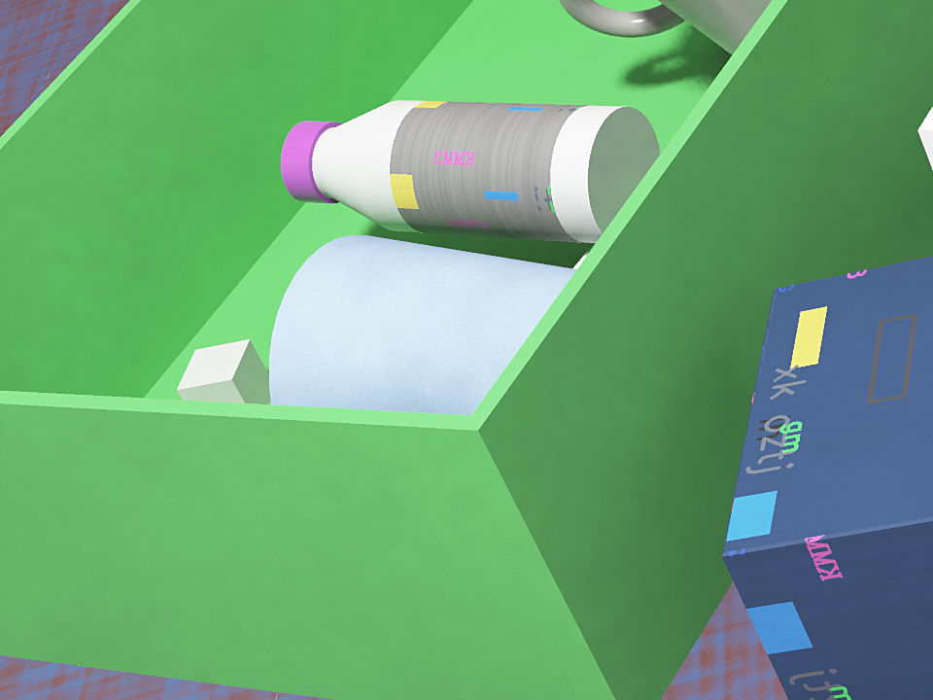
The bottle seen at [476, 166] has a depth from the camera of 1.005 m.
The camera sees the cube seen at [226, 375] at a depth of 1.045 m.
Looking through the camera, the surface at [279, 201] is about 1.160 m away.
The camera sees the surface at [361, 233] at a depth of 1.135 m.
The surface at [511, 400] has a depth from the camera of 0.795 m.
